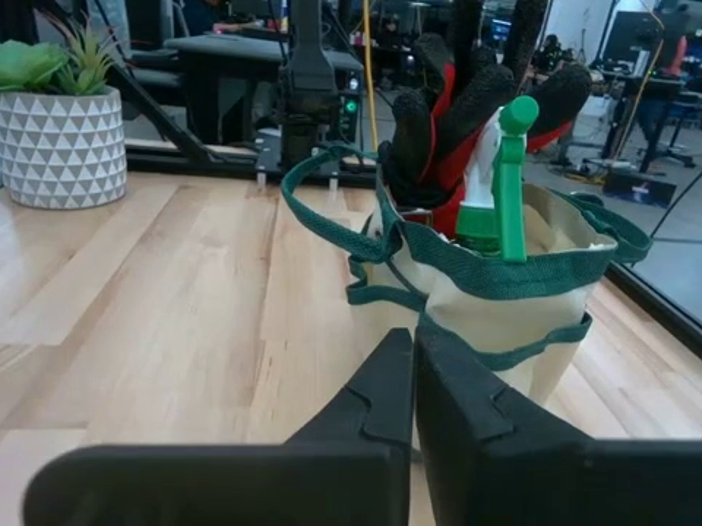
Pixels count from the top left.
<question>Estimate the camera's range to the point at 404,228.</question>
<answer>Approximately 23.0 centimetres.</answer>
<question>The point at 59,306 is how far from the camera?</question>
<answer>I'd estimate 38.9 centimetres.</answer>
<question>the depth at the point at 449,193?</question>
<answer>Roughly 27.3 centimetres from the viewpoint.</answer>
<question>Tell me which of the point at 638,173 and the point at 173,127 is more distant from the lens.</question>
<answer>The point at 638,173 is the farther one.</answer>
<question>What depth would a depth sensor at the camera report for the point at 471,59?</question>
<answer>Close to 24.9 centimetres.</answer>
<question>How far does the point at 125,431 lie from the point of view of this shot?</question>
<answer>28.4 centimetres.</answer>
